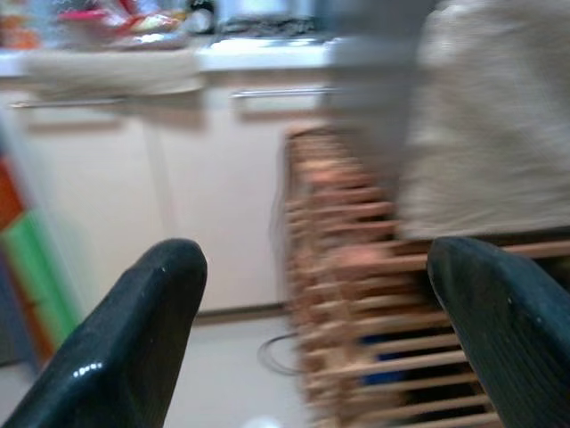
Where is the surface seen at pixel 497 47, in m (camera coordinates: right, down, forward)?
(0.166, -0.132, 0.288)

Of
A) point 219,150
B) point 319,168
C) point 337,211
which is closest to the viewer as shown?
point 337,211

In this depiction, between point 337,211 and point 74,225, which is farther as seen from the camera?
point 74,225

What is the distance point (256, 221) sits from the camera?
0.909 m

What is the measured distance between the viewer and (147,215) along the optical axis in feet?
2.876

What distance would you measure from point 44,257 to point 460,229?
92.9 cm

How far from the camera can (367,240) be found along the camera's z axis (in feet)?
1.356

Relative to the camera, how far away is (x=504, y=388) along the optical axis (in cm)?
7.1

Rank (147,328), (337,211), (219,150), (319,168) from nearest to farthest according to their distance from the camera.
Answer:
1. (147,328)
2. (337,211)
3. (319,168)
4. (219,150)

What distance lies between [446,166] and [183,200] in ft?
2.154

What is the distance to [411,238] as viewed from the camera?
0.378 metres

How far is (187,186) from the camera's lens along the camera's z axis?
33.34 inches

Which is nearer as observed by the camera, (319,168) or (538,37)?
(538,37)

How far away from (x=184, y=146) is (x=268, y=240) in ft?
1.022

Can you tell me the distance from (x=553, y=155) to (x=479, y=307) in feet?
1.131

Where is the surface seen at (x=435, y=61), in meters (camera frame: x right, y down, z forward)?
(0.119, -0.124, 0.294)

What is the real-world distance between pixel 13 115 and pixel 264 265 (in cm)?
64.7

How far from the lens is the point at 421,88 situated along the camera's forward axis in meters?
0.306

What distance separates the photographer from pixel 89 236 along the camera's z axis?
89.6 cm

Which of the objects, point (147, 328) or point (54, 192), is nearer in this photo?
point (147, 328)

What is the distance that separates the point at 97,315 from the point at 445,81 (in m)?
0.316

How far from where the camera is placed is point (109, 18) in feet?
2.373

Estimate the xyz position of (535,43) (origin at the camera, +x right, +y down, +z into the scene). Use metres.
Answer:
(0.196, -0.135, 0.287)
